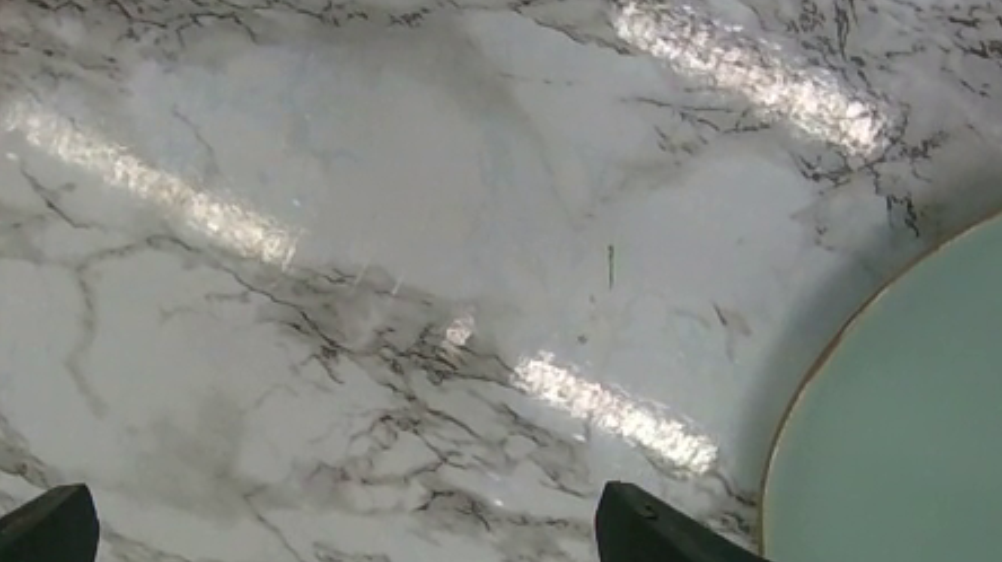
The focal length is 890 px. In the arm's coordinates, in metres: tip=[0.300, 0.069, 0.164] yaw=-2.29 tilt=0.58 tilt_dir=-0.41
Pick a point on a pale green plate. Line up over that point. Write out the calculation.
Pale green plate: pixel (930, 463)
Going straight down, the gripper lands at: (448, 303)
Offset right in the image ≈ 0.148 m
Offset up in the image ≈ -0.042 m
Image right, in the arm's axes = (cos(yaw), sin(yaw)) = (cos(-2.29), sin(-2.29)) = (-0.659, -0.752)
Image up, in the arm's axes = (-sin(yaw), cos(yaw)) = (0.752, -0.659)
Move = offset right * image right + offset up * image up = 0.148 * (-0.659, -0.752) + (-0.042) * (0.752, -0.659) = (-0.129, -0.084) m
Goal = tip + move = (0.300, 0.069) + (-0.129, -0.084) = (0.171, -0.015) m
Length of the move = sqrt((-0.129)^2 + (-0.084)^2) = 0.154 m
Lined up to begin with (within 0.02 m)? 0.154 >= 0.02, so no
